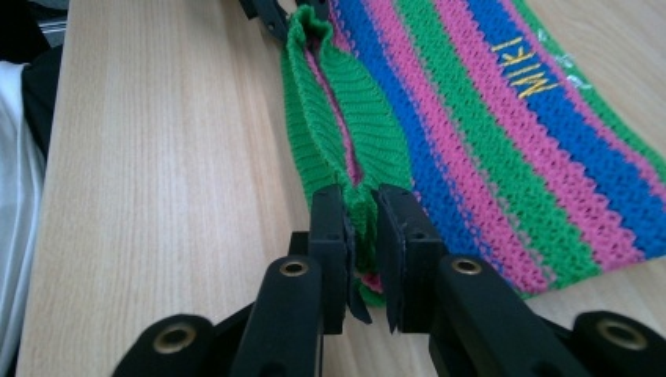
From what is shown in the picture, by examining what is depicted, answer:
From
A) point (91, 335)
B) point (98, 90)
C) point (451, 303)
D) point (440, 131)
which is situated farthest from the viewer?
point (98, 90)

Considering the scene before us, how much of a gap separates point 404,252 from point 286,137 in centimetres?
10.2

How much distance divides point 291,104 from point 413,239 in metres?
0.109

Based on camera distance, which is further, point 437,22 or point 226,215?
point 437,22

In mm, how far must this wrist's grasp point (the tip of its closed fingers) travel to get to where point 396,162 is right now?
39

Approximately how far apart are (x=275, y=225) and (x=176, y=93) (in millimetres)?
91

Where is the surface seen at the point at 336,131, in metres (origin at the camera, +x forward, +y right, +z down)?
(0.148, 0.002, -0.025)

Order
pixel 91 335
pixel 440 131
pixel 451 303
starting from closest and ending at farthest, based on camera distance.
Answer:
pixel 451 303
pixel 91 335
pixel 440 131

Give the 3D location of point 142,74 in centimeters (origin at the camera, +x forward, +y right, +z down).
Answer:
(18.2, -10.2, -6.1)

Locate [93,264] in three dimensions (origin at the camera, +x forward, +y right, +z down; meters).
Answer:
(0.139, -0.098, 0.032)

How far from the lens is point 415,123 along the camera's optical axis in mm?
160

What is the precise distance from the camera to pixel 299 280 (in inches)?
2.56

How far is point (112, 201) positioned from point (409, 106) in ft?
0.469

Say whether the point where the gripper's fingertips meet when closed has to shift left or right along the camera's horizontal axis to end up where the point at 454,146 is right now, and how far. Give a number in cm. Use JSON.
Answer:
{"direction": "right", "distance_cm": 4.6}

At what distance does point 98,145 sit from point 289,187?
0.322 ft

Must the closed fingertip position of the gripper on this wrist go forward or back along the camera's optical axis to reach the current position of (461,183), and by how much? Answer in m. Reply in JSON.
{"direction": "forward", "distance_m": 0.028}

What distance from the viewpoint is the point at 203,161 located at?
0.157 meters

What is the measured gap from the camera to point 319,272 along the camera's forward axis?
67 mm

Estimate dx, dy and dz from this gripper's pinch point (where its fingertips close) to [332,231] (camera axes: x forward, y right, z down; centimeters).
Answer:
(-3.4, -0.9, 0.3)

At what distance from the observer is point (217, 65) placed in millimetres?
184

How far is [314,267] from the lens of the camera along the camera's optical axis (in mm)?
69

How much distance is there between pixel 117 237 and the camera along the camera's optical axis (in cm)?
14.4

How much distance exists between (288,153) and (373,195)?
0.061 m

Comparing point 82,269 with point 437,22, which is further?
point 437,22

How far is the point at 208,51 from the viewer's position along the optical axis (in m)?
0.189

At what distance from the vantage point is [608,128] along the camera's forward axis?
149 mm

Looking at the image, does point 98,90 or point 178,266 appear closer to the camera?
point 178,266
